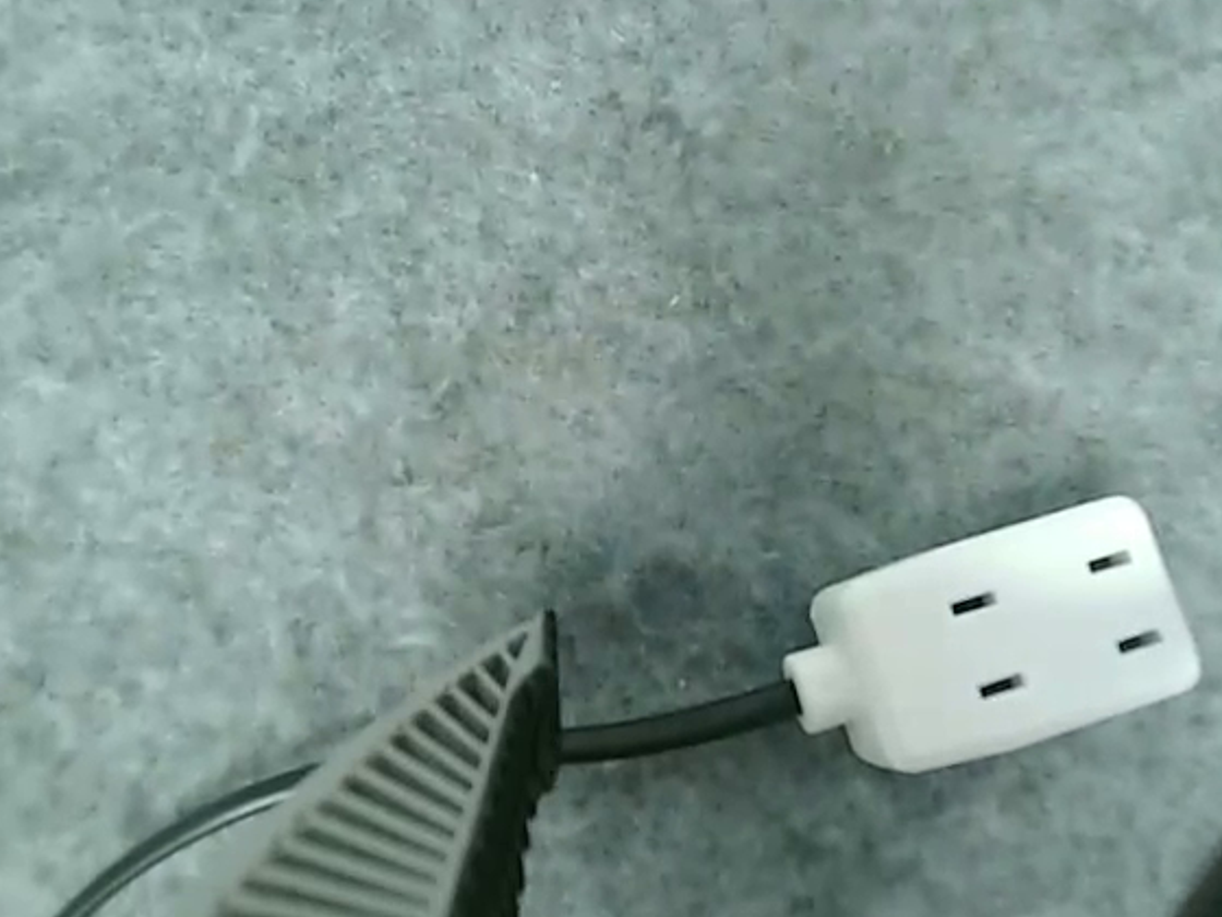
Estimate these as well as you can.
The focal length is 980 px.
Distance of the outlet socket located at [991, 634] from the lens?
Looks like 13.9 centimeters.
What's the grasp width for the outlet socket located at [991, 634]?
3.0 centimeters wide.
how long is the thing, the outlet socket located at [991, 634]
My estimate is 5.7 centimeters.
